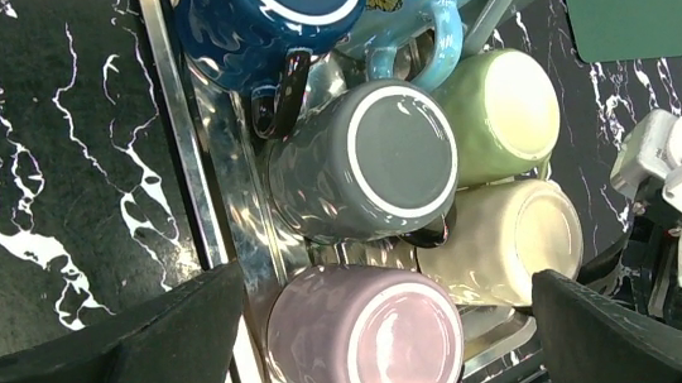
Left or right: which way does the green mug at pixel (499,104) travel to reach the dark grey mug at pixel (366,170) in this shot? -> Left
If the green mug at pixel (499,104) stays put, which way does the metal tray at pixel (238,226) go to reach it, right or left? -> Right
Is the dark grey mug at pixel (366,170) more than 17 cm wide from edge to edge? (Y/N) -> N
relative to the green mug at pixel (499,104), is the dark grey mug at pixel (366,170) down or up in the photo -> Down
